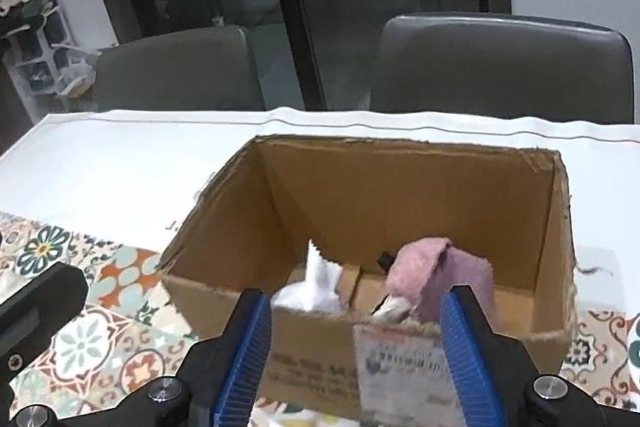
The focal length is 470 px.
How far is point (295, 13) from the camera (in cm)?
158.7
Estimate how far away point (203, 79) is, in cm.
74.9
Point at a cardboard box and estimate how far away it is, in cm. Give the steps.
Location: (362, 199)
Edges: (360, 418), (376, 140)
Span in pixels = sqrt((376 - 360)^2 + (418 - 140)^2) = 278 px
True span: about 19.2 cm
Depth = focal length * true span / span in pixels = 470 * 19.2 / 278 = 32.5 cm
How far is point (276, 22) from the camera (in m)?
1.677
